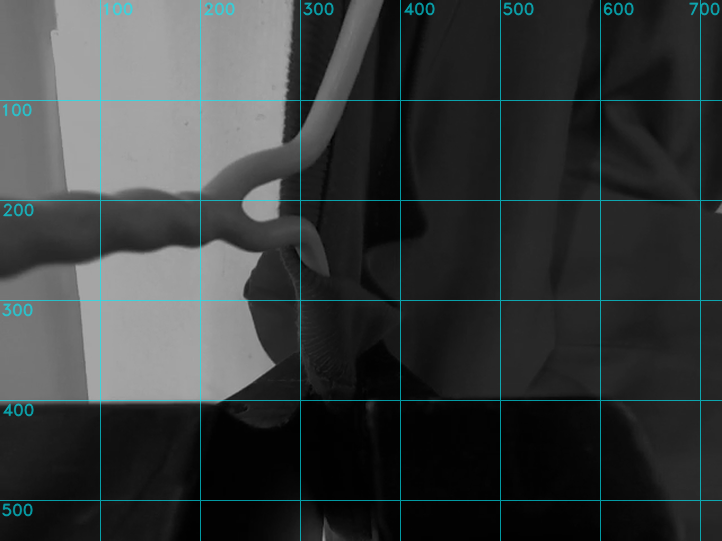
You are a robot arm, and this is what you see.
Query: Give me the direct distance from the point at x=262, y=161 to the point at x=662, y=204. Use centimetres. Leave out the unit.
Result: 15.7
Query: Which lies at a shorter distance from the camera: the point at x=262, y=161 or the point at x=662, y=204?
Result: point at x=262, y=161
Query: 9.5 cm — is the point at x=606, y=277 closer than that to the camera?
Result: no
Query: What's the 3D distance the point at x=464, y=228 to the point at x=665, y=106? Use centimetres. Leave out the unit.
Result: 8.4
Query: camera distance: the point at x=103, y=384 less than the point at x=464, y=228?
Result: no
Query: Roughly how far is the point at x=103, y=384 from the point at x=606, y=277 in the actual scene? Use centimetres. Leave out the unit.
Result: 46.2
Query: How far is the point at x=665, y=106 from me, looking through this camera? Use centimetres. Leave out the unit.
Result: 16.0
